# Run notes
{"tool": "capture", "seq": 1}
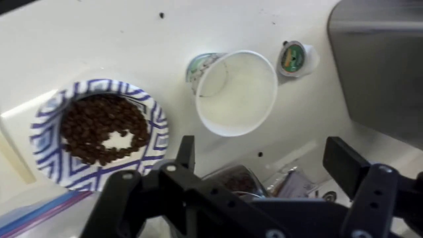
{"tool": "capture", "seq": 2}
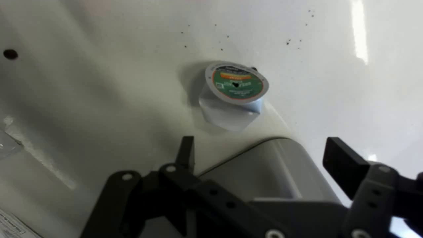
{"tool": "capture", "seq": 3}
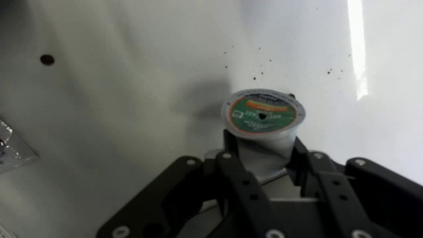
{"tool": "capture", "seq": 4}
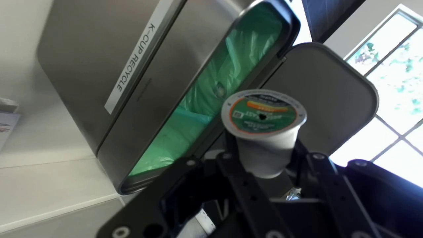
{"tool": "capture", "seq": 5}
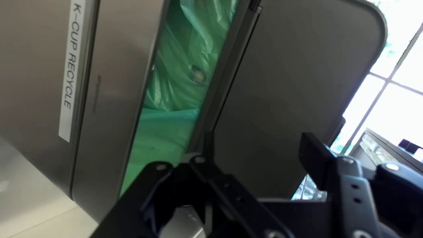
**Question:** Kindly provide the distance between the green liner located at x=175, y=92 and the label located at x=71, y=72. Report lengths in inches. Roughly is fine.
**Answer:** Approximately 4 in.

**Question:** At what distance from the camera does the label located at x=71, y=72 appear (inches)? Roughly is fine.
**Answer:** Approximately 6 in.

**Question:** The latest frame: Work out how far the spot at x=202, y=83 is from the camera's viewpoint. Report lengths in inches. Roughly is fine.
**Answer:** Approximately 10 in.

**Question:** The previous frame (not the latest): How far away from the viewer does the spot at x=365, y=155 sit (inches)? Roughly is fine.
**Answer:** Approximately 131 in.

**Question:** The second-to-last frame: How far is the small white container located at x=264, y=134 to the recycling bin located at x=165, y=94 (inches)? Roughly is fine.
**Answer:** Approximately 4 in.

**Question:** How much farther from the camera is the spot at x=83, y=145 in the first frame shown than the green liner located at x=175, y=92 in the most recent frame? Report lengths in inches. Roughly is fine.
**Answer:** 2 in.

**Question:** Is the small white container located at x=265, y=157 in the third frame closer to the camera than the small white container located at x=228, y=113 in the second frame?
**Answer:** Yes.

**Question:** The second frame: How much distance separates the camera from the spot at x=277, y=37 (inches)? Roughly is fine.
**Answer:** Approximately 8 in.

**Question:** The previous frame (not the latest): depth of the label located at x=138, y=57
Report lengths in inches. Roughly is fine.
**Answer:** Approximately 8 in.

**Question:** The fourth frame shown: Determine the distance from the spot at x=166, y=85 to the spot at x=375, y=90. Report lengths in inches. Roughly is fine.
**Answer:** Approximately 8 in.

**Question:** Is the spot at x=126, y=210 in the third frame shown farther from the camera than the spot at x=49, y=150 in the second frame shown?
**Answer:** No.

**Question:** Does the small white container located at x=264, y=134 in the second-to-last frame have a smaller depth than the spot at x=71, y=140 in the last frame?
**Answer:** Yes.

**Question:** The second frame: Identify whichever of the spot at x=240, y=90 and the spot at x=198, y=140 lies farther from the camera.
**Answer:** The spot at x=198, y=140.

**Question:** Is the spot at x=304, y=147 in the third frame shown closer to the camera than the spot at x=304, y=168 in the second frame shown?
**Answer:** Yes.

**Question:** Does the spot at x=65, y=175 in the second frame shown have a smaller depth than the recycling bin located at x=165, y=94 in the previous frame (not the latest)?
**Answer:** No.

